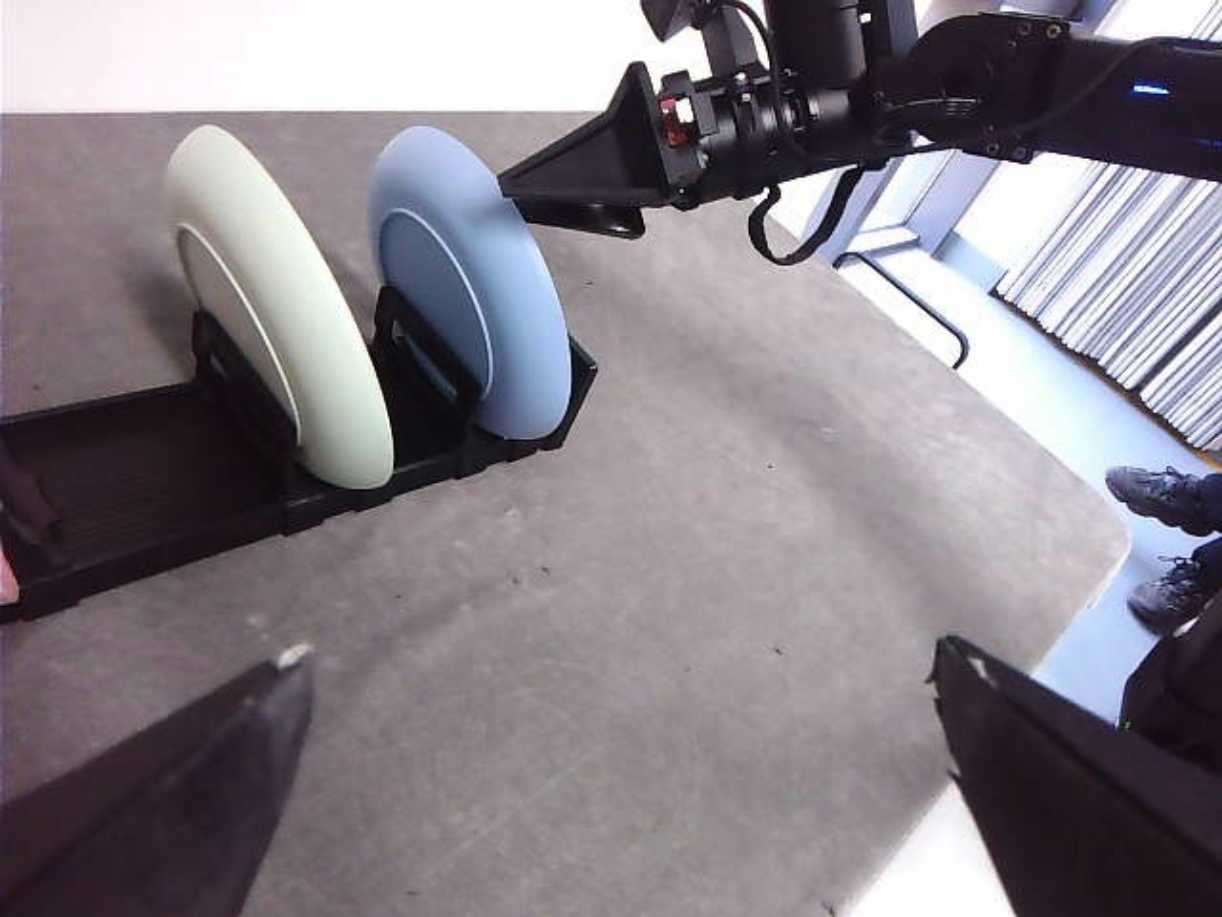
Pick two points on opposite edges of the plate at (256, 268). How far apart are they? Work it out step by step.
Physical span ≈ 18.3 cm
Edge pixels: (178, 148), (388, 478)
Span in pixels = √((388 - 178)² + (478 - 148)²) = 391 px
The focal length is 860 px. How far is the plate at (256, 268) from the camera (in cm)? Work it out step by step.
Distance from the camera = focal length × physical span / span in pixels = 860 × 18.3 / 391 = 40.3 cm
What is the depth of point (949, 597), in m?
0.698
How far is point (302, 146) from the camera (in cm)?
78.7
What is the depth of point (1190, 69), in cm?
34.6
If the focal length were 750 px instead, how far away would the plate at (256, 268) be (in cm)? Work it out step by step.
Distance from the camera = focal length × physical span / span in pixels = 750 × 18.3 / 391 = 35.1 cm
